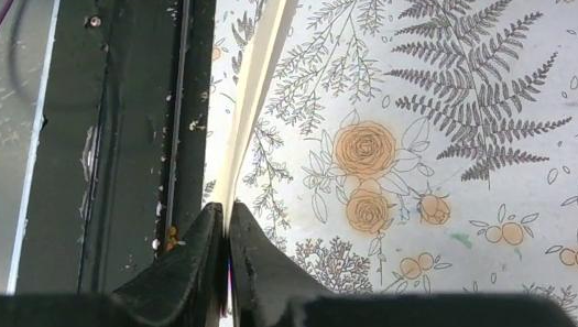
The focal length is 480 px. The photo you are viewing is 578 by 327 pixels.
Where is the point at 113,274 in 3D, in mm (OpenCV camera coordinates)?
(-129, 82, 337)

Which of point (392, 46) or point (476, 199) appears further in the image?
point (392, 46)

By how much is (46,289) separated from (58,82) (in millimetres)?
174

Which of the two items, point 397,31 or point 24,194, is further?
point 24,194

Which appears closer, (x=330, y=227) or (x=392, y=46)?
(x=330, y=227)

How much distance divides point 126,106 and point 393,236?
225 mm

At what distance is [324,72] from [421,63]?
0.065 m

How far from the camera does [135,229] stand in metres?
0.343

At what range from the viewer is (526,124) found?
30.8cm

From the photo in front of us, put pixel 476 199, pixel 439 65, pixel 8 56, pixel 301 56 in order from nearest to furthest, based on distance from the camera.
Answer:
pixel 476 199
pixel 439 65
pixel 301 56
pixel 8 56

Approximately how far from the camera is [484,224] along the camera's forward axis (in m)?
0.299

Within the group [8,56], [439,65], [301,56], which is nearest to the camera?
[439,65]

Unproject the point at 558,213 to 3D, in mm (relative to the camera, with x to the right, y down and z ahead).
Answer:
(153, 28, 293)

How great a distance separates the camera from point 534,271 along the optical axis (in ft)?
0.943

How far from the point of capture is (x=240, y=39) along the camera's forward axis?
366 mm

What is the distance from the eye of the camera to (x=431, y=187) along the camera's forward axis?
0.310 metres

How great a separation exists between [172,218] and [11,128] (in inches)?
6.91

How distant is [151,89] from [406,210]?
21.2 centimetres

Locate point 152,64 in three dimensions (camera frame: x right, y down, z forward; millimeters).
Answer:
(-111, -81, 376)

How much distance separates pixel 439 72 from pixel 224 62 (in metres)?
0.154

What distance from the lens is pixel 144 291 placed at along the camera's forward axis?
78mm

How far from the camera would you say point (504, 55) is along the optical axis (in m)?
0.321

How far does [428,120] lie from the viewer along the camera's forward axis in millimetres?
321
